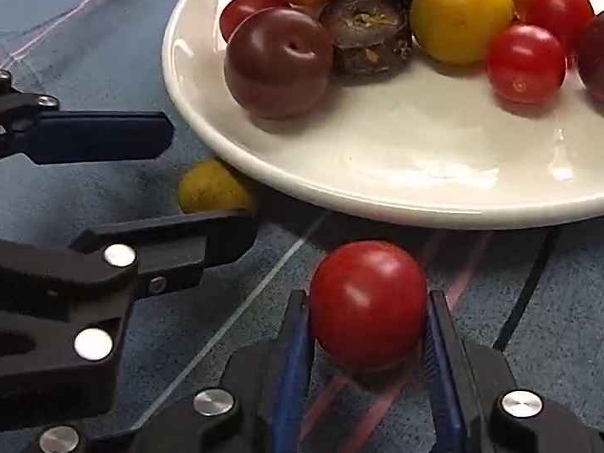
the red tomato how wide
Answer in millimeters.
27 millimetres
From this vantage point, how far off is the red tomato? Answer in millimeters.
111 millimetres
